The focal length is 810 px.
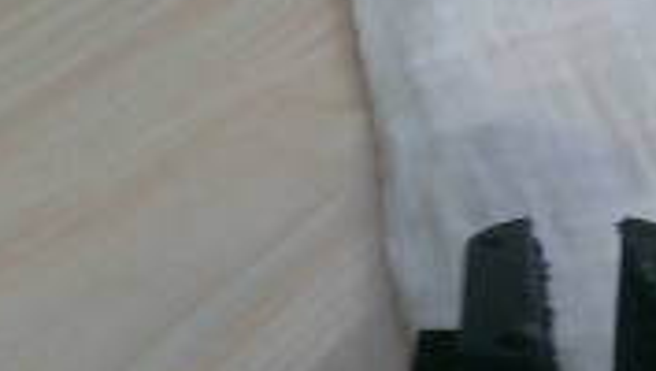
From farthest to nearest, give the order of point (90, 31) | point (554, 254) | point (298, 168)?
1. point (90, 31)
2. point (298, 168)
3. point (554, 254)

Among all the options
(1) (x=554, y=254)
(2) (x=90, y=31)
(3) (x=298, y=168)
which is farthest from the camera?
(2) (x=90, y=31)

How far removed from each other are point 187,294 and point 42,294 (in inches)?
0.96

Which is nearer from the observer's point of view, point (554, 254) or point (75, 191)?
point (554, 254)

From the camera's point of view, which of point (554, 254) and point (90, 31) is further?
point (90, 31)

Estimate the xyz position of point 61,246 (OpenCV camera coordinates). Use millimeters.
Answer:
(-46, 11, 158)

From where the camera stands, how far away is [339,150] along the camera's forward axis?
0.165m

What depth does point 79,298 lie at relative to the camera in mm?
152

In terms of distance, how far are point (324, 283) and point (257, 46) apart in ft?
0.194

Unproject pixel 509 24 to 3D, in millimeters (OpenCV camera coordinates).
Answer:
(39, -35, 173)

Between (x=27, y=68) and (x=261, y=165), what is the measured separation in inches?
2.14

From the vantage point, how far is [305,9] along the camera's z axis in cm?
18.7

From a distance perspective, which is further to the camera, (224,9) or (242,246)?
(224,9)

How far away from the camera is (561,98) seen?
16.2 centimetres

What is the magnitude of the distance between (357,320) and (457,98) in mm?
51

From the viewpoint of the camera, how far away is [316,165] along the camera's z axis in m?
0.163

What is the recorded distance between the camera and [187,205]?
16.1 cm

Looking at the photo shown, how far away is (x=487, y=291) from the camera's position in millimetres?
86

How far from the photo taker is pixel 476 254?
95 mm

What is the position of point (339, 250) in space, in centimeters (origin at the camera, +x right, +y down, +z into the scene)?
(0.3, 1.2, 15.2)

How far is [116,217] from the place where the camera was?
16.1 centimetres

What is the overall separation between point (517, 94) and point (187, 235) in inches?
2.75

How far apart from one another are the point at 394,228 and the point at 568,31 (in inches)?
2.39
